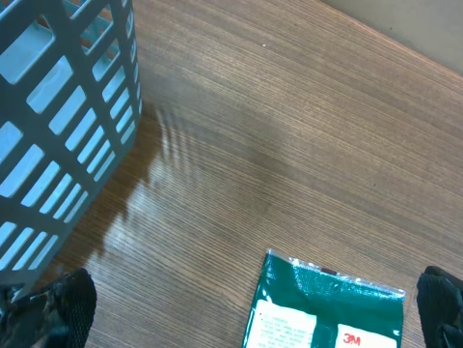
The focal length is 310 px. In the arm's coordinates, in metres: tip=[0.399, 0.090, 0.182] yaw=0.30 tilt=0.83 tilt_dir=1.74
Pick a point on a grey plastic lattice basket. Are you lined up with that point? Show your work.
Grey plastic lattice basket: pixel (46, 102)
Where the gripper would land, going straight down: (223, 292)
Offset right in the image ≈ -0.095 m
Offset up in the image ≈ 0.081 m
Image right, in the arm's axes = (cos(yaw), sin(yaw)) = (cos(0.30), sin(0.30)) = (0.955, 0.296)
Image up, in the arm's axes = (-sin(yaw), cos(yaw)) = (-0.296, 0.955)
Move = offset right * image right + offset up * image up = -0.095 * (0.955, 0.296) + 0.081 * (-0.296, 0.955) = (-0.115, 0.049) m
New position = tip + move = (0.399, 0.090) + (-0.115, 0.049) = (0.284, 0.139) m
Length of the move = sqrt((-0.115)^2 + 0.049^2) = 0.125 m
Lined up (within 0.02 m)? 0.125 >= 0.02, so no
